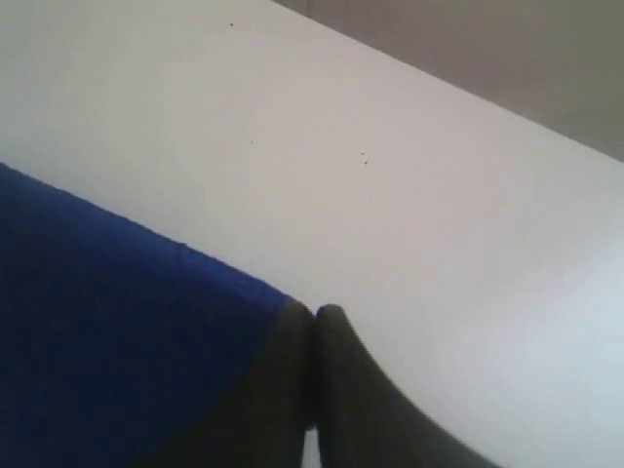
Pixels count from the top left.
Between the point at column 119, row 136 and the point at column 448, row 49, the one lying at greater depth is the point at column 448, row 49.
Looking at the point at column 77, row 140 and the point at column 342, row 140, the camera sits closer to the point at column 77, row 140.
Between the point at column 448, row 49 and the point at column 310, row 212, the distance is 149 mm.
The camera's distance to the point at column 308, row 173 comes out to 244 mm.
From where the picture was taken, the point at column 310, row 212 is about 232 mm away.
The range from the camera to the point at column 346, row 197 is 242 mm.
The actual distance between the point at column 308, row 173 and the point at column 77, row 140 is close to 109 mm.
